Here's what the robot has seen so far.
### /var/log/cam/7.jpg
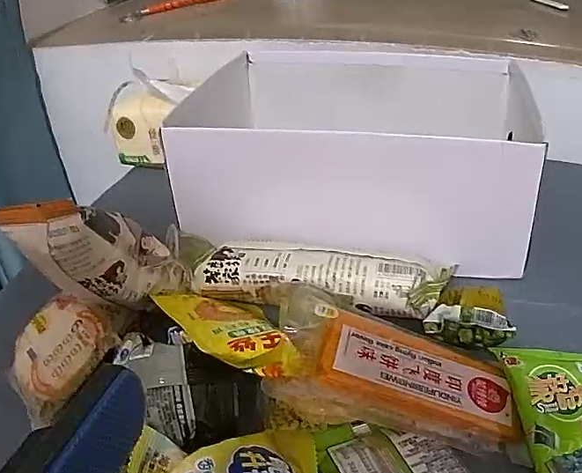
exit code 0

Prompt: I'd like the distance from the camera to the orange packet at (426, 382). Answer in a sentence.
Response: The range from the camera to the orange packet at (426, 382) is 28.8 cm.

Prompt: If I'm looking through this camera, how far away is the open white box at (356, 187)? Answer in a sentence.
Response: The open white box at (356, 187) sits 38.9 cm from the camera.

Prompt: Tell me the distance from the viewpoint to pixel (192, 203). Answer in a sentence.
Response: From the viewpoint of this photo, pixel (192, 203) is 43.5 cm away.

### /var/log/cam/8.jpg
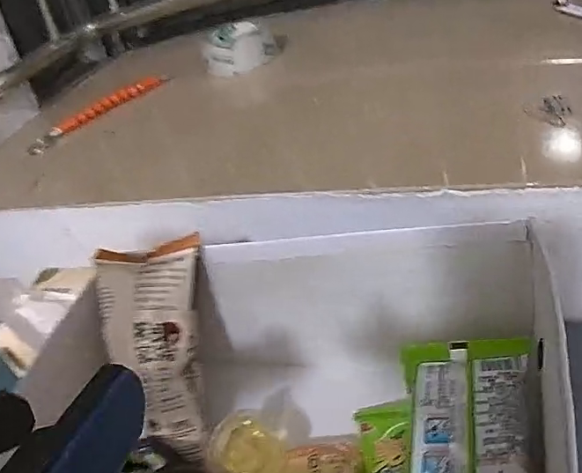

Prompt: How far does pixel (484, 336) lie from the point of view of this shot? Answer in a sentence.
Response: From the lens, pixel (484, 336) is about 32.5 cm away.

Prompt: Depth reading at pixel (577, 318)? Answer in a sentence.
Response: The distance from the camera to pixel (577, 318) is 34.6 cm.

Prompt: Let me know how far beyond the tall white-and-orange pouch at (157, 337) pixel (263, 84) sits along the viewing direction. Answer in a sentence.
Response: The range offset of pixel (263, 84) beyond the tall white-and-orange pouch at (157, 337) is 24.8 cm.

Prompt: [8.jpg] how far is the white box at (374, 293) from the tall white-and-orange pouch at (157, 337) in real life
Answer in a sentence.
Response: A string stretched from the tall white-and-orange pouch at (157, 337) to the white box at (374, 293) would measure 13.6 cm.

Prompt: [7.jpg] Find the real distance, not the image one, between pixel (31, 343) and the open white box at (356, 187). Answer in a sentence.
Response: Pixel (31, 343) and the open white box at (356, 187) sit about 26.0 cm from each other.

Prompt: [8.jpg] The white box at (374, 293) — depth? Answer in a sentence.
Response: The camera is separated from the white box at (374, 293) by 33.0 cm.

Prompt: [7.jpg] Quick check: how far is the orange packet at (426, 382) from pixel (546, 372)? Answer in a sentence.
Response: Going straight from the orange packet at (426, 382) to pixel (546, 372) covers 7.8 cm.

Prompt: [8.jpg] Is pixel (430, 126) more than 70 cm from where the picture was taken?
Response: no

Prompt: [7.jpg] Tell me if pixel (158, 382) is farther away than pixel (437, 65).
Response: no

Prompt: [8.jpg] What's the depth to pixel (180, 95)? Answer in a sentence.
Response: Pixel (180, 95) sits 64.1 cm from the camera.

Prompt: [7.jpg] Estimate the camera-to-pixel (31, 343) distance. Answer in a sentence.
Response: Pixel (31, 343) lies at roughly 34.8 cm from the camera.

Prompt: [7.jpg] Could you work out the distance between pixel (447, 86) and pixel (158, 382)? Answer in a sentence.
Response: Going straight from pixel (447, 86) to pixel (158, 382) covers 40.7 cm.

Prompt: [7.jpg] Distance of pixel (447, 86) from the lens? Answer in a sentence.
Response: Measured from the camera, pixel (447, 86) is 52.4 cm away.

